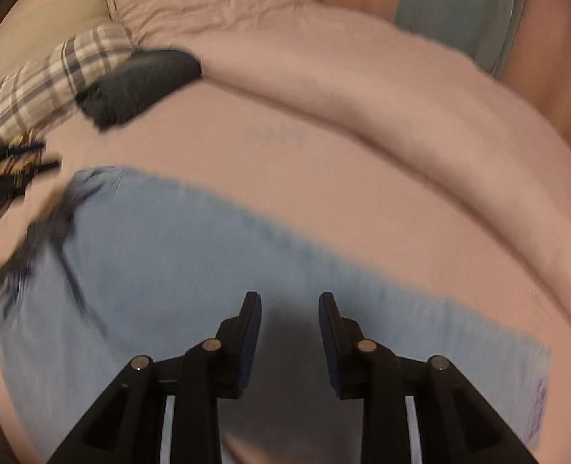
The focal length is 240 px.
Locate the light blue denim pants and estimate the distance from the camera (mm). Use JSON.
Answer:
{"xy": [221, 256], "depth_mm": 220}

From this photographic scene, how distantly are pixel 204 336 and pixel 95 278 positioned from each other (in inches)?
5.39

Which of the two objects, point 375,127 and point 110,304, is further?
point 375,127

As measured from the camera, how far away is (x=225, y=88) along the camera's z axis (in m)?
0.40

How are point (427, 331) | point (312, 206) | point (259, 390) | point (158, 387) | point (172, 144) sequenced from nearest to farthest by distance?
point (158, 387)
point (259, 390)
point (427, 331)
point (312, 206)
point (172, 144)

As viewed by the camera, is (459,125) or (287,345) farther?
(459,125)

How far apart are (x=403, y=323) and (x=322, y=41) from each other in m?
0.63

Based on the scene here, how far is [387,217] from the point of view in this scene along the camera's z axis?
25.8 cm

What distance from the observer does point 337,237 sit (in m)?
0.24

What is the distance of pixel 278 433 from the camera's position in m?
0.14

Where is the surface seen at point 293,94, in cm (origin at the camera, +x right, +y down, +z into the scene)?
(1.1, -20.9, 33.0)

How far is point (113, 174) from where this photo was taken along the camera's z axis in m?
0.26

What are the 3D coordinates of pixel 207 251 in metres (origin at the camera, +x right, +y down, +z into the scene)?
(-0.074, 0.018, 0.222)

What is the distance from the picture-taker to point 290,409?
5.92 inches

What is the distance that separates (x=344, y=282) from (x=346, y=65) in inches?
14.47

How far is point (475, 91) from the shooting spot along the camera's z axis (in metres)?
0.41

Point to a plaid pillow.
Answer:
[39, 86]

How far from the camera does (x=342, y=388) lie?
0.07 metres

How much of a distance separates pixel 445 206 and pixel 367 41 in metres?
0.57
